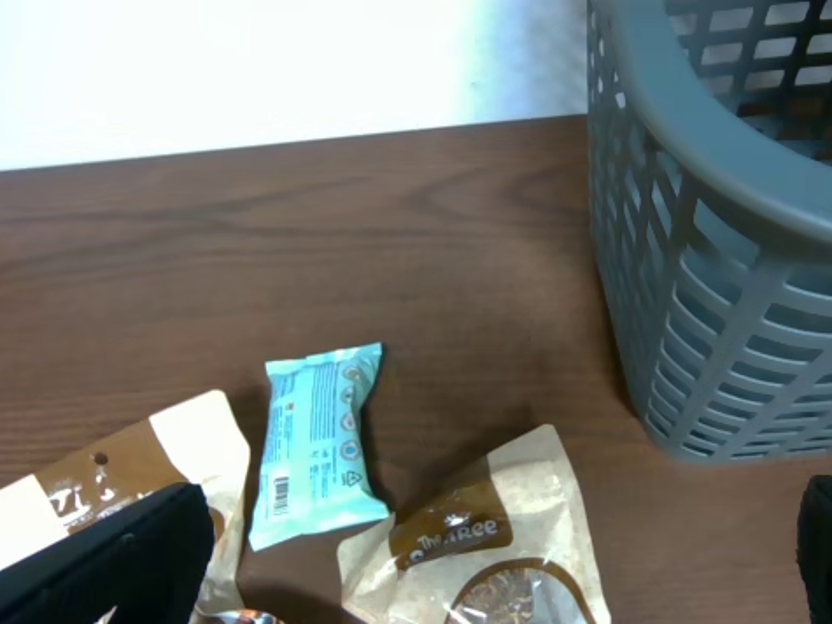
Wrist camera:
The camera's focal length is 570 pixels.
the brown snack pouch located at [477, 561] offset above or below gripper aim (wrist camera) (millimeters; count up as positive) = -180
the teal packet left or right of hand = left
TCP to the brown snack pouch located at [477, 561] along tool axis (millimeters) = 145
